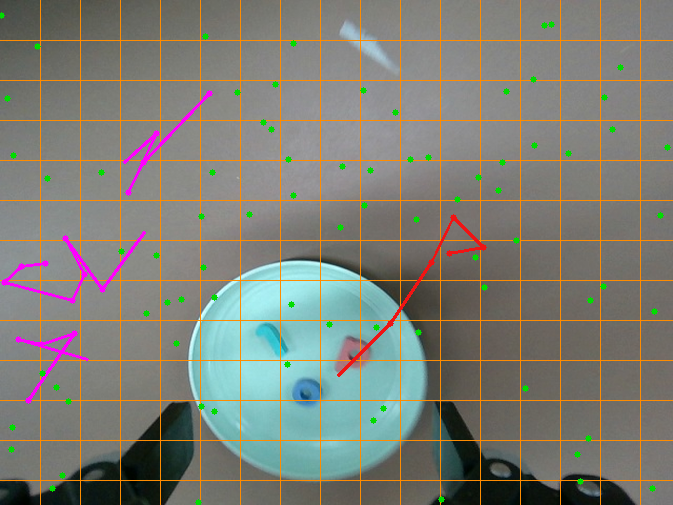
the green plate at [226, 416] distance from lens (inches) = 14.1
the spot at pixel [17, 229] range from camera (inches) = 14.0
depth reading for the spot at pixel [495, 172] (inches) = 12.4
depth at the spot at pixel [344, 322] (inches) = 13.6
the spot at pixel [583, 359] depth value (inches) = 13.4
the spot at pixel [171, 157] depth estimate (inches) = 13.1
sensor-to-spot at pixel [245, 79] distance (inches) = 12.4
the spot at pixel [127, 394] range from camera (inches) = 15.0
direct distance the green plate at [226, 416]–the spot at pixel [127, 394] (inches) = 4.1
